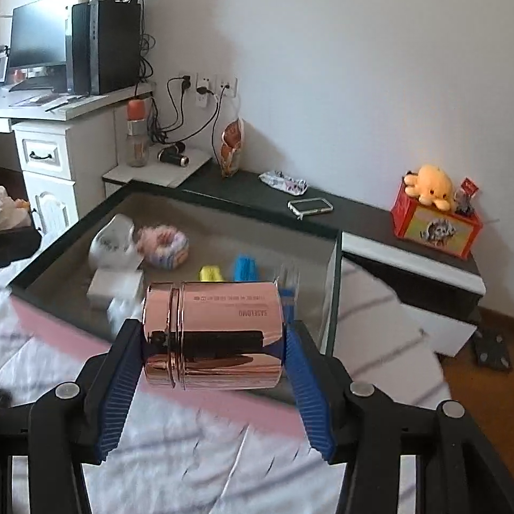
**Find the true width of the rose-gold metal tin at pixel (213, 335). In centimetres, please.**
approx. 4.6 centimetres

